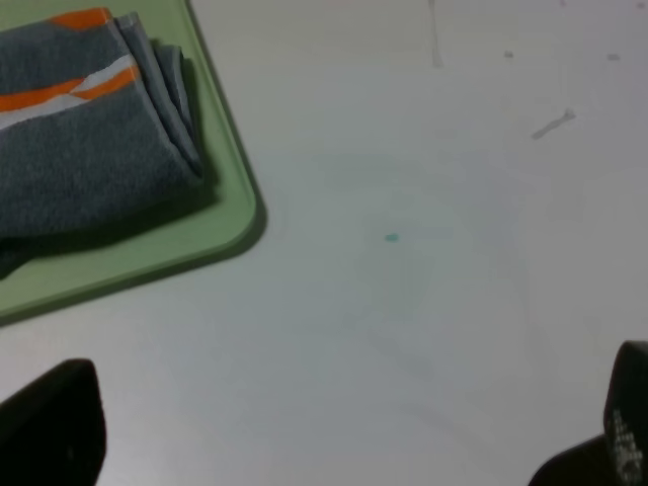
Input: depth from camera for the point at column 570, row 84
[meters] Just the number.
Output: 0.490
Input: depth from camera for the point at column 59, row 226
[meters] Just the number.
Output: 0.387
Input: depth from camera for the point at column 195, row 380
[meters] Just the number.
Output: 0.371
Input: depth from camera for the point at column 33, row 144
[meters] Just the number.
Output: 0.401
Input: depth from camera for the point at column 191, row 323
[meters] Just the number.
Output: 0.391
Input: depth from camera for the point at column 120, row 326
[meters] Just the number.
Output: 0.391
